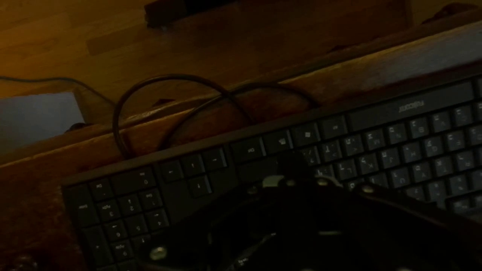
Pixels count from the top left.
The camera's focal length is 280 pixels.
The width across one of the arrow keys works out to 1.7 centimetres.
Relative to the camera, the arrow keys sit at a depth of 23.8 centimetres.
